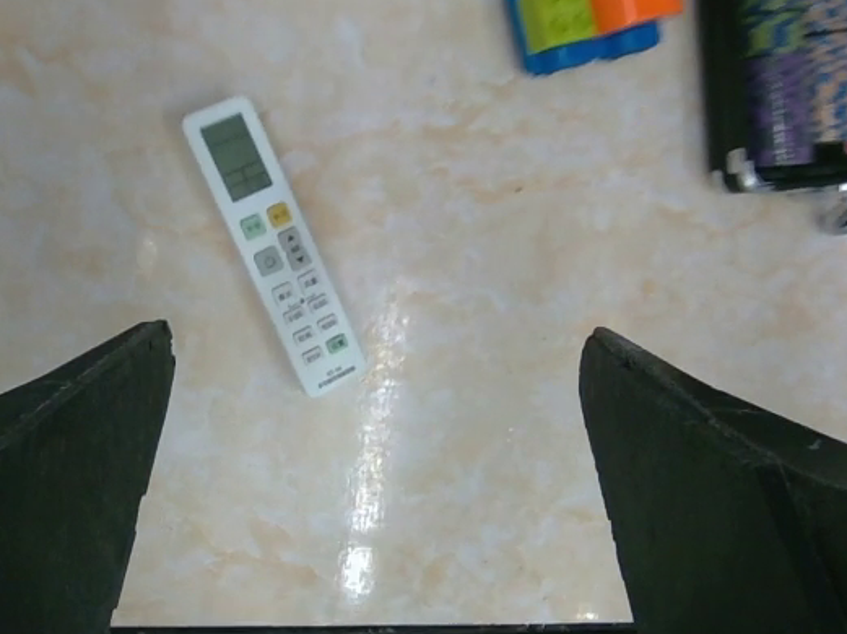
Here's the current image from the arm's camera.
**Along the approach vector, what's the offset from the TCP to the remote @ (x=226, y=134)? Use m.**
0.175 m

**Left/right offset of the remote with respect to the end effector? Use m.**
0.067 m to the left

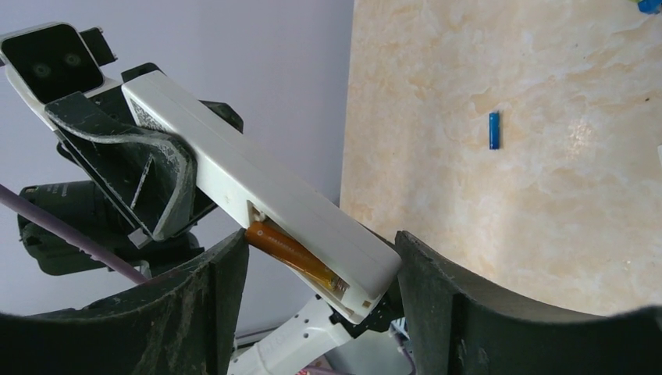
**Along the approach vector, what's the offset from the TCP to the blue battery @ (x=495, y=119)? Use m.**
0.235 m

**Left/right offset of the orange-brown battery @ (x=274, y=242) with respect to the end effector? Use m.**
0.019 m to the left

